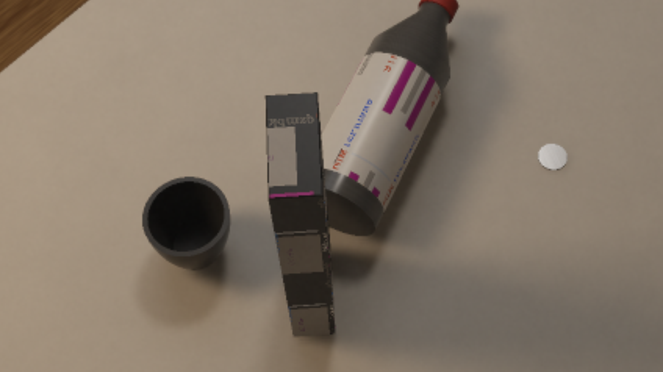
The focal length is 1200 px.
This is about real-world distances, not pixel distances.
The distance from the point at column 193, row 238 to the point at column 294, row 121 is 24.9 centimeters.
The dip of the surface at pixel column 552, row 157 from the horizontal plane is 0 deg.
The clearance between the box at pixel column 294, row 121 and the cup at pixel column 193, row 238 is 4.0 centimeters.
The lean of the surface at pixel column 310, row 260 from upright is 0 deg.
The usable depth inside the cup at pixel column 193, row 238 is 5.2 centimeters.
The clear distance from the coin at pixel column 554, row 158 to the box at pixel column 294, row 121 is 17.6 centimeters.
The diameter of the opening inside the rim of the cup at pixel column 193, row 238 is 5.4 centimeters.
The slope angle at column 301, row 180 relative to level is 0 deg.
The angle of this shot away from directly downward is 26 deg.
